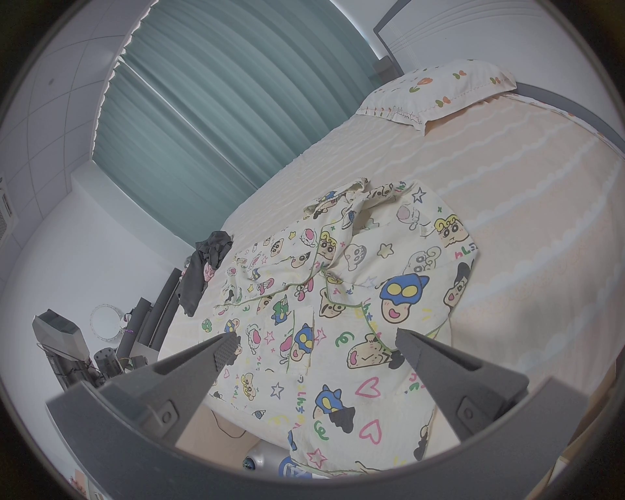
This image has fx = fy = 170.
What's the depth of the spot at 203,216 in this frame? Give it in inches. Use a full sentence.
The spot at 203,216 appears at a camera distance of 78.7 inches.
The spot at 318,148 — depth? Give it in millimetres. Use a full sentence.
Along the camera's viewing axis, the spot at 318,148 is 911 millimetres out.
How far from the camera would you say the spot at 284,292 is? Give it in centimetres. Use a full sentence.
Relative to the camera, the spot at 284,292 sits at a depth of 30.0 centimetres.
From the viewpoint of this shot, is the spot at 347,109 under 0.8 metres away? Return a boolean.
false
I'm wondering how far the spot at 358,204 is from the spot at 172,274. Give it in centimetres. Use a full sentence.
Taking depth into account, the spot at 172,274 and the spot at 358,204 are 283.9 centimetres apart.
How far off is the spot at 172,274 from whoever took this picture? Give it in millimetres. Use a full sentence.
The camera sees the spot at 172,274 at a depth of 2049 millimetres.
